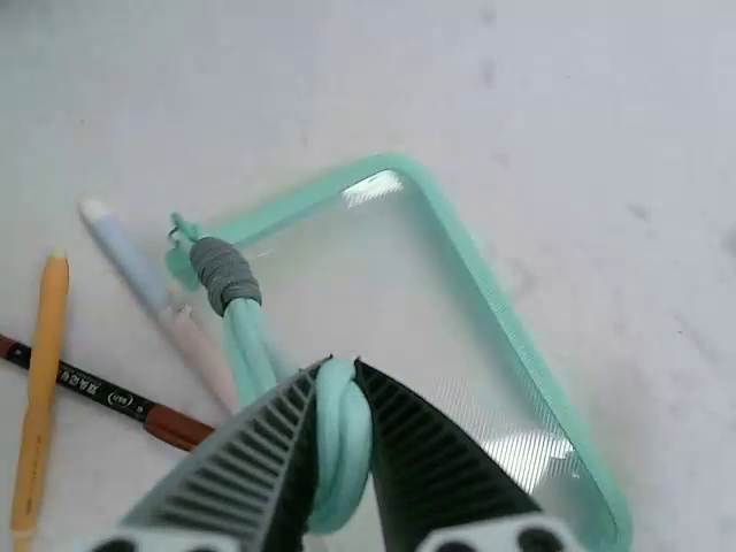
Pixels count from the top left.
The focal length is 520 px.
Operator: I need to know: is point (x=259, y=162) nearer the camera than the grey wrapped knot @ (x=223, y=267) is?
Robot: No
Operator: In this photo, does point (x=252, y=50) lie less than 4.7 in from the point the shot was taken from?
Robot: No
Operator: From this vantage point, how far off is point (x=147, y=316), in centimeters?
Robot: 25.5
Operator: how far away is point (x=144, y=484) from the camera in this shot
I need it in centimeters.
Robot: 24.9
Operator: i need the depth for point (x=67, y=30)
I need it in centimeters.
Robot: 26.7
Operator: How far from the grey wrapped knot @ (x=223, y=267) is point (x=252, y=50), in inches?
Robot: 6.0
